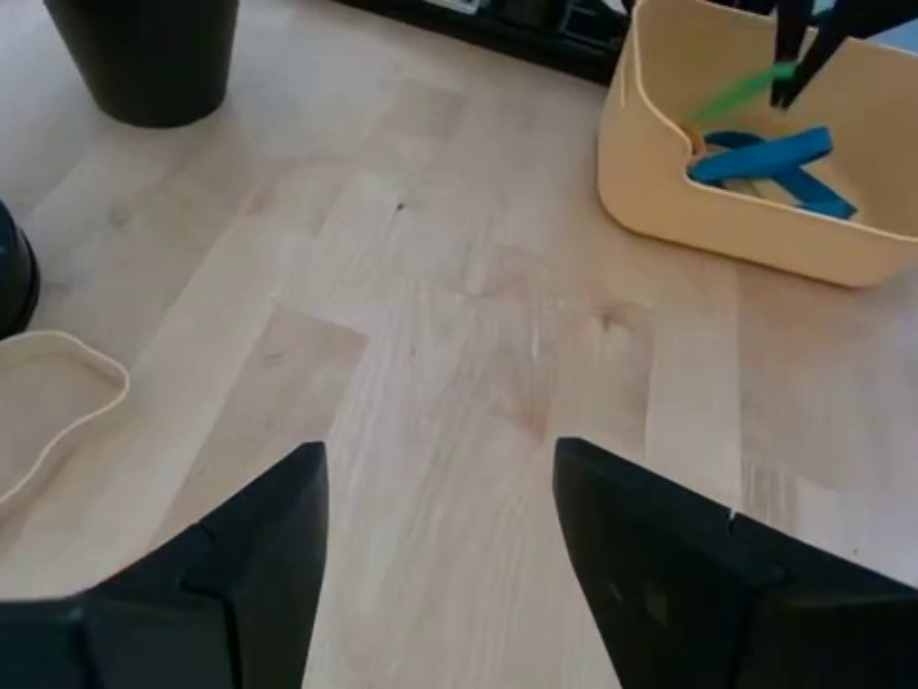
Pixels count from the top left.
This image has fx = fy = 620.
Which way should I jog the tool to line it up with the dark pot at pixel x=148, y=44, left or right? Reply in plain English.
To line up with the dark pot at pixel x=148, y=44, the gripper must shift left.
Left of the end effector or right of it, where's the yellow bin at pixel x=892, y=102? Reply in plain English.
The side of the gripper that the yellow bin at pixel x=892, y=102 is on is the right.
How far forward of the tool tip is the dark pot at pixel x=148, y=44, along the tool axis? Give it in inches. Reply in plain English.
The remaining forward travel before the fingers are even with the dark pot at pixel x=148, y=44 is 9.9 inches.
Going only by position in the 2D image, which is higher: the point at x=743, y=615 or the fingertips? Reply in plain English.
In the 2D image, the fingertips appear higher than the point at x=743, y=615.
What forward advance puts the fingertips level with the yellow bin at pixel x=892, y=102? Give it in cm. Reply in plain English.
In the pointing direction, the distance still to close between the jaws and the yellow bin at pixel x=892, y=102 is 31.8 centimetres.
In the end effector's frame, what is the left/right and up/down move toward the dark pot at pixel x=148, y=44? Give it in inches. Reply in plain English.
To center the dark pot at pixel x=148, y=44 on the tool axis, the gripper moves 5.1 inches left and 3.7 inches up.
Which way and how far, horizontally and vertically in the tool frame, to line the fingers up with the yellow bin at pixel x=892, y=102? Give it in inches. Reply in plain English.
In the tool frame, pointing the fingers straight at the yellow bin at pixel x=892, y=102 calls for a shift of 12.2 inches right and 2.8 inches up.
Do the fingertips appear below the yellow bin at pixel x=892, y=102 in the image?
Yes.
